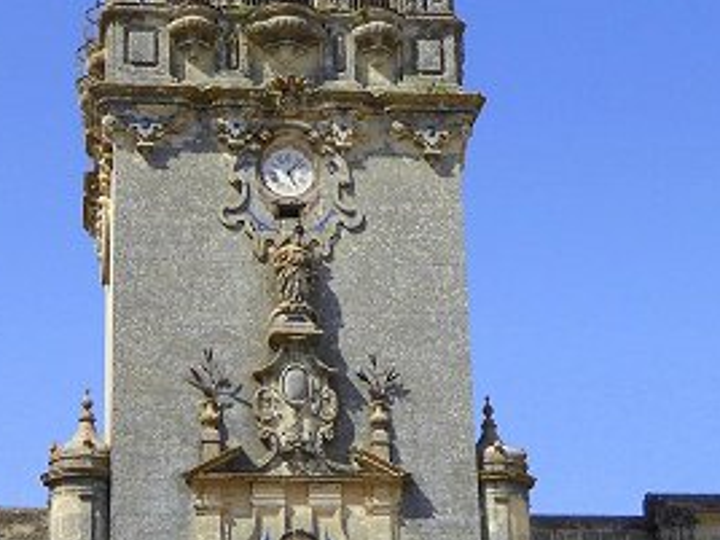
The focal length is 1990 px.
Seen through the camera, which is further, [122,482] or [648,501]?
[648,501]

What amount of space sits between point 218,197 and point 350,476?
248 inches

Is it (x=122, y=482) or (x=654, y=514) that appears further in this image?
(x=654, y=514)

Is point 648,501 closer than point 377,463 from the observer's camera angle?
No

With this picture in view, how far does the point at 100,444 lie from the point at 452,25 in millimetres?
11413

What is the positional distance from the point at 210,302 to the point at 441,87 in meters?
6.62

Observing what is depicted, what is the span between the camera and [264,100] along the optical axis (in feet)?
133

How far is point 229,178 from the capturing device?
40044 mm

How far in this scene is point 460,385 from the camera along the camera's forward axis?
39347mm

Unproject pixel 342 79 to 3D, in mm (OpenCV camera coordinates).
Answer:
(-369, -3892, 41029)

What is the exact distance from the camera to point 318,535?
1487 inches

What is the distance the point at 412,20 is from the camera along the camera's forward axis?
136 feet

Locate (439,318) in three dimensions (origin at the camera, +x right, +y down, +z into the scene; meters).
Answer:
(1.56, 0.96, 39.72)

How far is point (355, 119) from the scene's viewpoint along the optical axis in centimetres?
4076

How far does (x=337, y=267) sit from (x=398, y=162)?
2.62 m

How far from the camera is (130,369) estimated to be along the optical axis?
3851 centimetres

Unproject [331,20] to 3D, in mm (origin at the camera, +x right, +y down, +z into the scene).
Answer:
(-595, -5139, 41384)

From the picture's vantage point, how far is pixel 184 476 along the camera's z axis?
37807 mm

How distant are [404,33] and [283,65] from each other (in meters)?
2.64

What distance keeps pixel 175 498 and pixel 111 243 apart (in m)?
5.59

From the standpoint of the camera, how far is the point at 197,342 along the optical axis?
128ft
